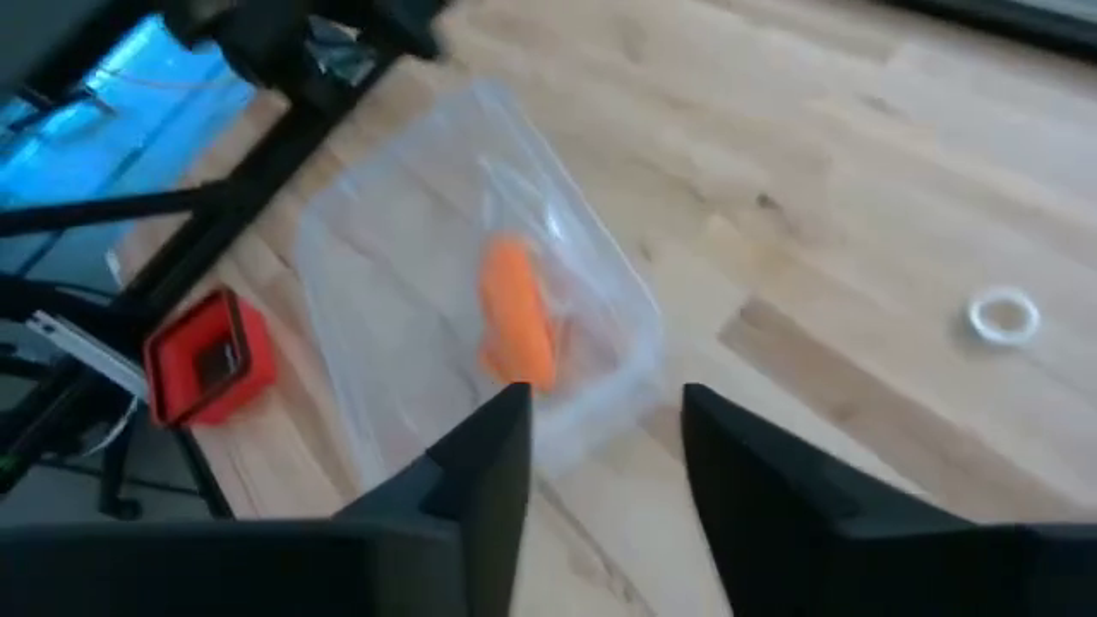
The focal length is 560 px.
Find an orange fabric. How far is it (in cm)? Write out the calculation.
Pixel: (516, 345)
Opposite edges: (484, 311), (545, 311)
Span in pixels = 545 - 484 = 61 px
Actual span ~ 4.7 cm
Depth = focal length * actual span / span in pixels = 560 * 4.7 / 61 = 43.1 cm
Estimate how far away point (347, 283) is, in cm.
57.6
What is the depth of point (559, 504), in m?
0.417
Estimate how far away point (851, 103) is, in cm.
45.0
